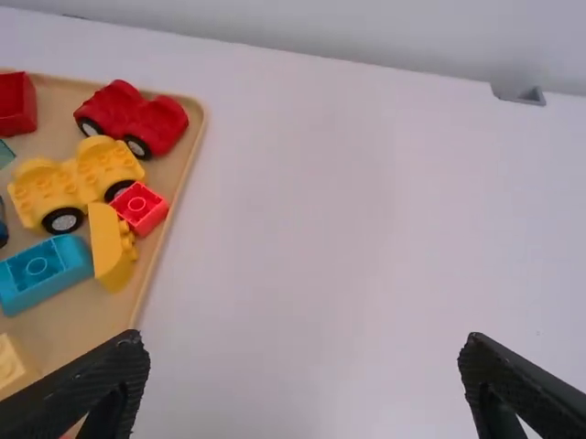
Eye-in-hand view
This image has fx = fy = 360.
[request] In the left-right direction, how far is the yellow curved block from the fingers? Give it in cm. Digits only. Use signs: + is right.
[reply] -13.5
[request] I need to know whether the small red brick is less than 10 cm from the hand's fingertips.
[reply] No.
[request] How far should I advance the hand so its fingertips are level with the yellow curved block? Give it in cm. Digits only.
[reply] 14.9
